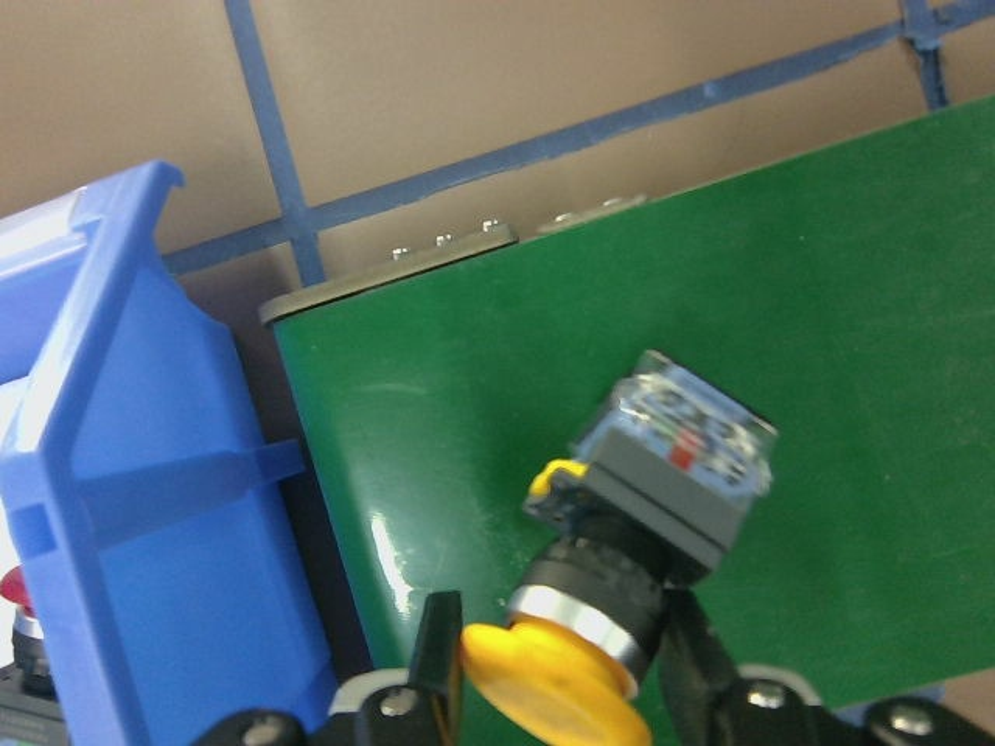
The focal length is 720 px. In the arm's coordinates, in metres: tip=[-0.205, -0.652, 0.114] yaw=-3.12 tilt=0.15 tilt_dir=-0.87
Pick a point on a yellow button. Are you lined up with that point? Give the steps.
Yellow button: pixel (534, 669)
Going straight down, the gripper lands at: (557, 633)
Error right in the image ≈ -0.004 m
Error up in the image ≈ 0.005 m, ignoring height (the point only appears below the landing spot because of the viewpoint)
Image right, in the arm's axes = (cos(yaw), sin(yaw)) = (cos(-3.12), sin(-3.12)) = (-1.000, -0.022)
Image up, in the arm's axes = (-sin(yaw), cos(yaw)) = (0.022, -1.000)
Move = error right × image right + error up × image up = -0.004 × (-1.000, -0.022) + 0.005 × (0.022, -1.000) = (0.004, -0.005) m
Goal = tip + move = (-0.205, -0.652) + (0.004, -0.005) = (-0.201, -0.657) m
Distance to move = √(0.004² + (-0.005)²) = 0.006 m
Lined up (within 0.02 m)? 0.006 < 0.02, so yes
